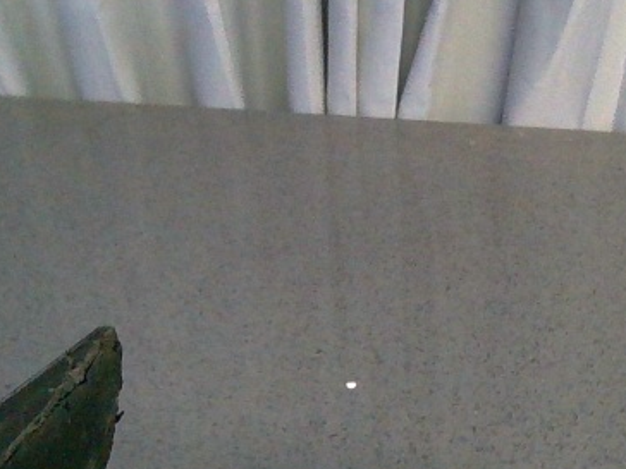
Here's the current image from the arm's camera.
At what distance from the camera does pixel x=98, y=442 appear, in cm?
Around 9.3 cm
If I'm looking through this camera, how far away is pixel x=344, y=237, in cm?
Around 51.0 cm
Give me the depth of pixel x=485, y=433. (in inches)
Around 14.1 in
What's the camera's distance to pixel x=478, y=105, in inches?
Around 25.4 in
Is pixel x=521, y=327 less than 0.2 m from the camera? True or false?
False
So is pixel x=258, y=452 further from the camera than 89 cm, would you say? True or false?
False
